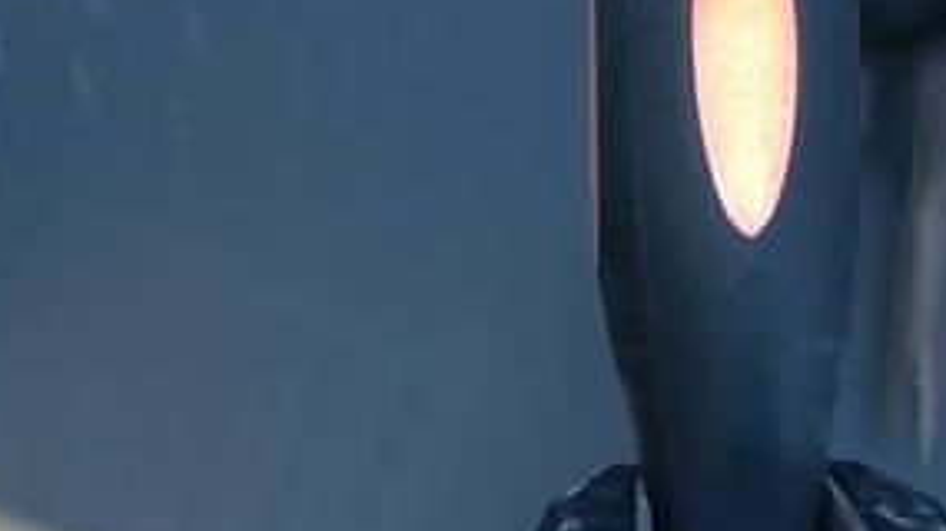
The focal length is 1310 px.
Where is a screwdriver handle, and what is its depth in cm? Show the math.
Location: (725, 14)
Endpoints: (599, 235), (854, 235)
Size in pixels = 854 - 599 = 255 px
Physical size ≈ 2.3 cm
Depth = focal length × physical size / size in pixels = 1310 × 2.3 / 255 = 11.8 cm
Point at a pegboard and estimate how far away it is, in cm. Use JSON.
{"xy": [91, 64], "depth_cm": 30.3}
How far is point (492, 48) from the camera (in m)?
0.286
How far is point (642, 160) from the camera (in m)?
0.118
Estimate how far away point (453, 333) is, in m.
0.330
